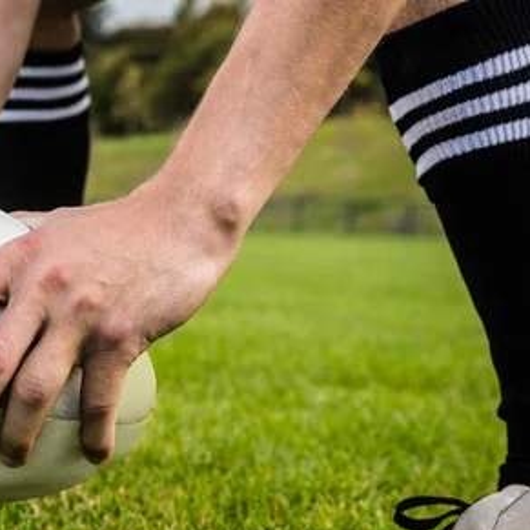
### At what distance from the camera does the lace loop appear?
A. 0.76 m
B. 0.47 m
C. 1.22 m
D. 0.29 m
C

